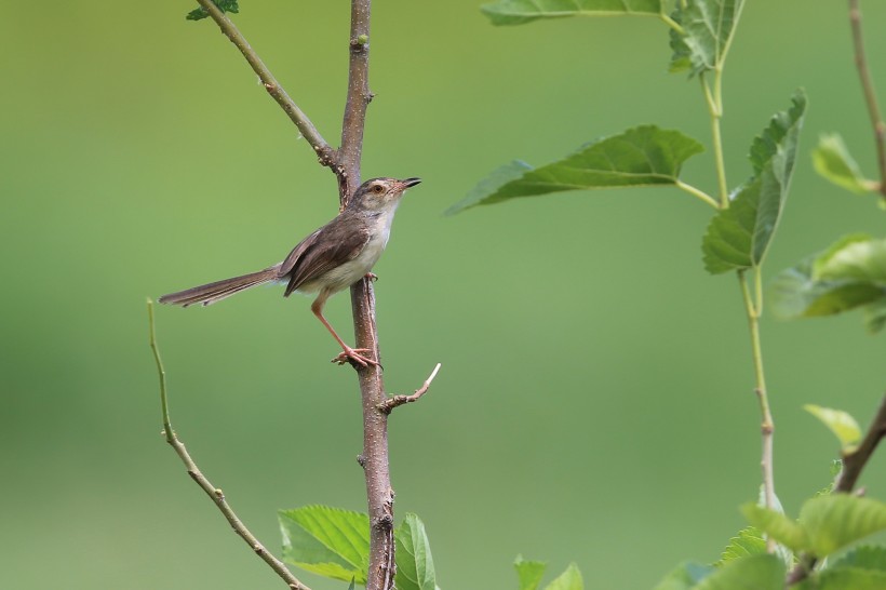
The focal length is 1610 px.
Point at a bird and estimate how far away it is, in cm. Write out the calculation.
Position in the image: (324, 259)
Endpoints: (162, 303), (419, 182)
Apparent size = √((419 - 162)² + (303 - 182)²) = 284 px
True size ≈ 12.4 cm
Distance = focal length · true size / apparent size = 1610 · 12.4 / 284 = 70.3 cm
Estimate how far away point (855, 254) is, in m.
0.348
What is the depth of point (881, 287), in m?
0.352
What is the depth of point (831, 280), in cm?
35.2
